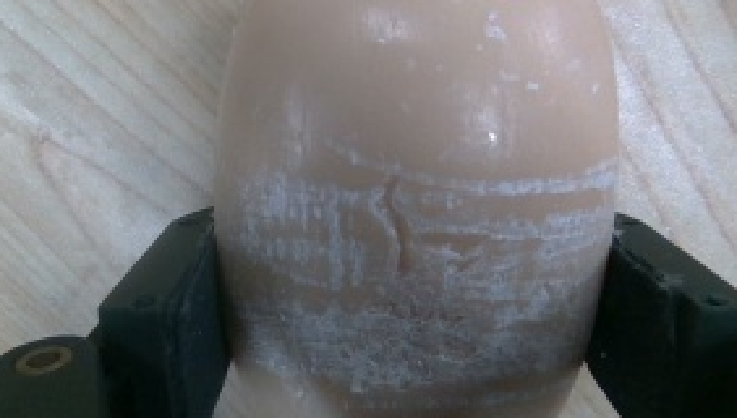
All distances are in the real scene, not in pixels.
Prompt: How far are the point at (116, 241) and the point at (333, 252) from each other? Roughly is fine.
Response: 5 centimeters

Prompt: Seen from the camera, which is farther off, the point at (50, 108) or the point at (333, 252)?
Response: the point at (50, 108)

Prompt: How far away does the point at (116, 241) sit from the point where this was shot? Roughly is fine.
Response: 10 centimeters

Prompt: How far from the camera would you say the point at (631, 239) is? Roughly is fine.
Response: 8 centimeters

